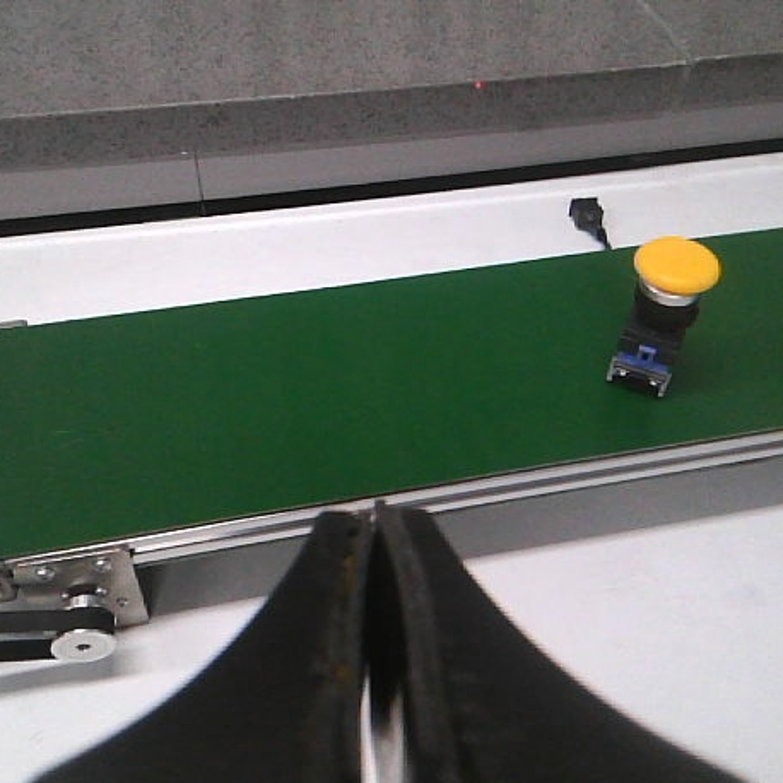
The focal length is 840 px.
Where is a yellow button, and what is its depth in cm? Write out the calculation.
Position in the image: (676, 265)
Edge pixels: (635, 255), (718, 275)
Size in pixels = sqrt((718 - 635)^2 + (275 - 255)^2) = 85 px
True size: about 3.8 cm
Depth = focal length * true size / size in pixels = 840 * 3.8 / 85 = 37.6 cm
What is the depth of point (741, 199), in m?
0.666
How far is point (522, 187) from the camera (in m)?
0.676
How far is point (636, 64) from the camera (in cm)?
61.8
